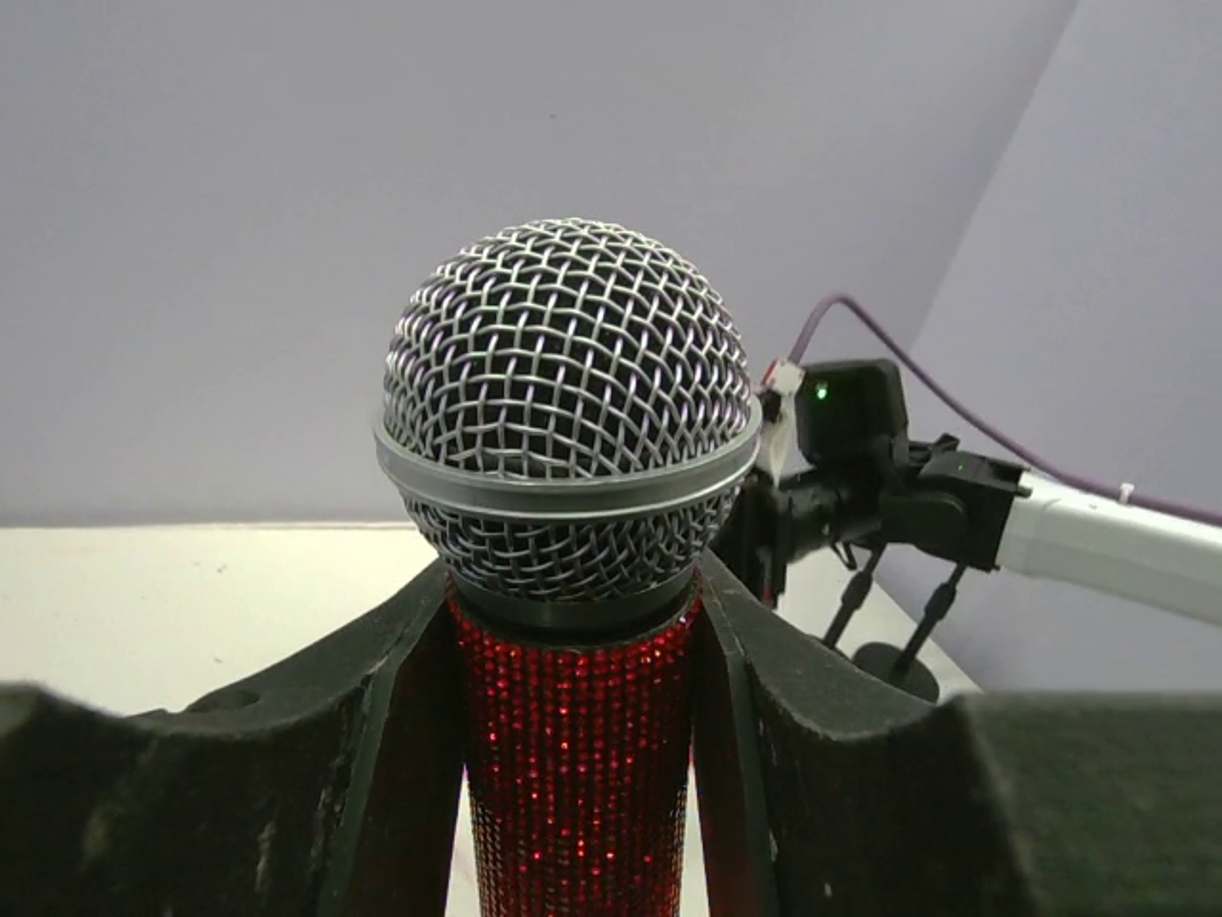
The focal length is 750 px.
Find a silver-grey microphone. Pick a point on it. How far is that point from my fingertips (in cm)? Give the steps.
Where the fingertips would meet: pixel (584, 562), depth ≈ 14.9 cm
Silver-grey microphone: pixel (566, 428), depth ≈ 8.2 cm
Ahead = object depth − fingertip depth = 8.2 − 14.9 = -6.7 cm
Right of the fingertips ≈ 0.1 cm
Down from the fingertips ≈ -2.3 cm
Total distance = √(ahead² + right² + down²) = √((-6.7)² + 0.1² + (-2.3)²) = 7.1 cm
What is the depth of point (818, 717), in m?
0.066
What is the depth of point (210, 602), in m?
0.730
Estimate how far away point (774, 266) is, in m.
0.954
